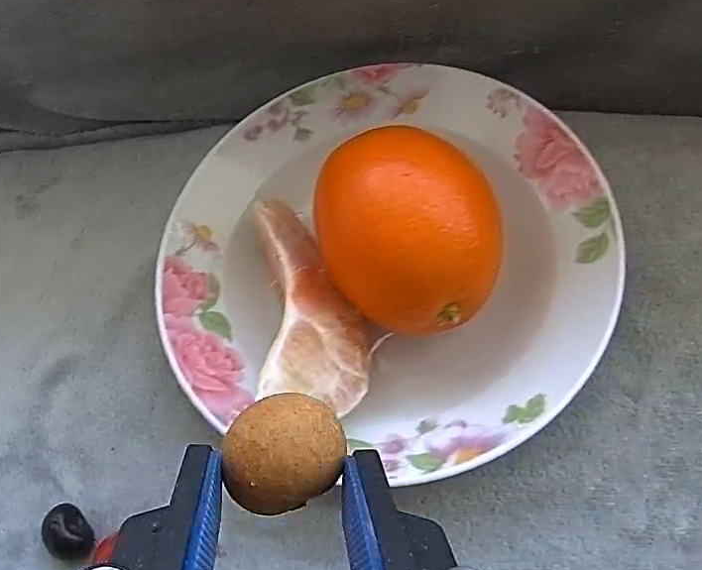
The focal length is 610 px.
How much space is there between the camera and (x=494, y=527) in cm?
19.7

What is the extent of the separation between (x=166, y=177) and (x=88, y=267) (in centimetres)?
6.1

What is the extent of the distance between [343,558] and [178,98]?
9.06 inches

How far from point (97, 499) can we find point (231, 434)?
14.7 cm

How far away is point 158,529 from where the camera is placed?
0.09 m

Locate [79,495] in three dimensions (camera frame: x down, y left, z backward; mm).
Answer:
(90, 115, -232)

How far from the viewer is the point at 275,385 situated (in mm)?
173

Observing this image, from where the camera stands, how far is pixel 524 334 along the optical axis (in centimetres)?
21.3

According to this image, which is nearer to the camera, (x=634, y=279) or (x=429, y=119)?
(x=634, y=279)

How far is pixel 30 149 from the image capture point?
1.137ft

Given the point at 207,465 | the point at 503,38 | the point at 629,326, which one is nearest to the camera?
the point at 207,465

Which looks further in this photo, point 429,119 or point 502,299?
point 429,119

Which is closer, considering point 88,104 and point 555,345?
point 555,345

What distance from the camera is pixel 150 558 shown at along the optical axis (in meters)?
0.08

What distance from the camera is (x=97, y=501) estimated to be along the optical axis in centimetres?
22.9

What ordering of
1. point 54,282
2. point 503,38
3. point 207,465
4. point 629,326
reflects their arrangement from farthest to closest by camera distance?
point 54,282 → point 503,38 → point 629,326 → point 207,465

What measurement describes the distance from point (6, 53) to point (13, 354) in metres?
0.16

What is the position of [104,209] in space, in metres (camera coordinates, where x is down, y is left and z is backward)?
(-0.041, 0.128, -0.301)

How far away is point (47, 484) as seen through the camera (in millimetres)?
237

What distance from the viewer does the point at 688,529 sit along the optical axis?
180 millimetres

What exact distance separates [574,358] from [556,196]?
67mm

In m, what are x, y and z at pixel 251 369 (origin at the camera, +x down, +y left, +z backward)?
(0.032, 0.037, -0.226)

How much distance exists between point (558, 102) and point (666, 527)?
0.19 metres
